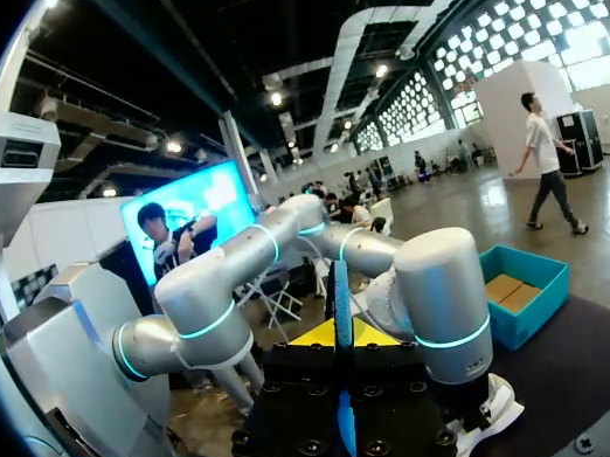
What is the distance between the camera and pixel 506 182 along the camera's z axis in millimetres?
4206

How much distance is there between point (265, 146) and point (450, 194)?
5.854 metres

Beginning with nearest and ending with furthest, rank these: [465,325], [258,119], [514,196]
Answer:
[465,325] → [514,196] → [258,119]

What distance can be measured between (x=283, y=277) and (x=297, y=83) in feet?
19.083

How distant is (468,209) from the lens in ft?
12.632

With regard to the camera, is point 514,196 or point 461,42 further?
point 461,42

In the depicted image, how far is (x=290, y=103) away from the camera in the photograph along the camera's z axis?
712.3cm

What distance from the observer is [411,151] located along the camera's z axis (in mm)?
7332

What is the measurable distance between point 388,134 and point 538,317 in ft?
27.150

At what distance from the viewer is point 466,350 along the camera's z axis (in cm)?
20.3

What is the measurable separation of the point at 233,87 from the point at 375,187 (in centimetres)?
525.0

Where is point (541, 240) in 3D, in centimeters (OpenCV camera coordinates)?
(264.4, 13.6, 181.9)

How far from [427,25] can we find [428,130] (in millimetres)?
3636

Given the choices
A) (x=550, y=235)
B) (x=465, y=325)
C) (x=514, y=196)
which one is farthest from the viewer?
(x=514, y=196)

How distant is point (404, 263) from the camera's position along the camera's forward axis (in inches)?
8.99

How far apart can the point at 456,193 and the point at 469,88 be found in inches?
137.57

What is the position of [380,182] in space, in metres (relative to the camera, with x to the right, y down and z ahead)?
(2.370, -1.463, 7.475)

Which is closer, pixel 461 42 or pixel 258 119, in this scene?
pixel 461 42

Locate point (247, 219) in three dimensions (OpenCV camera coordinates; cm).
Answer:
(-46.6, -7.4, 194.0)

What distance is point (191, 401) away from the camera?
1862mm

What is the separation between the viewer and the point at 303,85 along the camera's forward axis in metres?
6.427

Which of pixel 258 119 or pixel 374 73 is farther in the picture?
pixel 258 119

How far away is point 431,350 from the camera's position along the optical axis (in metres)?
0.226
